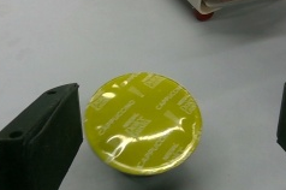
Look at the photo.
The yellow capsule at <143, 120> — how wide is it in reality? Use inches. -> About 1.9 inches.
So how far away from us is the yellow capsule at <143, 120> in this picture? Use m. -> About 0.110 metres.
